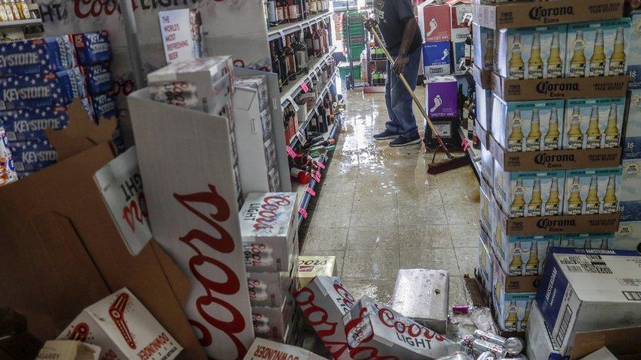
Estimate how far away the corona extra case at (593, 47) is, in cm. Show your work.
Endpoints: (566, 44), (628, 44)
Physical size ≈ 28.4 cm
Size in pixels = 628 - 566 = 62 px
Focal length ≈ 450 px
Depth = focal length * physical size / size in pixels = 450 * 28.4 / 62 = 206.1 cm
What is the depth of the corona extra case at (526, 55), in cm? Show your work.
Endpoints: (494, 55), (566, 54)
Physical size ≈ 33.2 cm
Size in pixels = sqrt((566 - 494)^2 + (55 - 54)^2) = 72 px
Depth = focal length * physical size / size in pixels = 450 * 33.2 / 72 = 207.5 cm
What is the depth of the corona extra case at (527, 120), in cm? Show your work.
Endpoints: (490, 123), (563, 123)
Physical size ≈ 34.5 cm
Size in pixels = 563 - 490 = 73 px
Depth = focal length * physical size / size in pixels = 450 * 34.5 / 73 = 212.7 cm
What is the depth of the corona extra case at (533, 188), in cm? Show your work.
Endpoints: (492, 187), (565, 187)
Physical size ≈ 35.6 cm
Size in pixels = 565 - 492 = 73 px
Depth = focal length * physical size / size in pixels = 450 * 35.6 / 73 = 219.5 cm
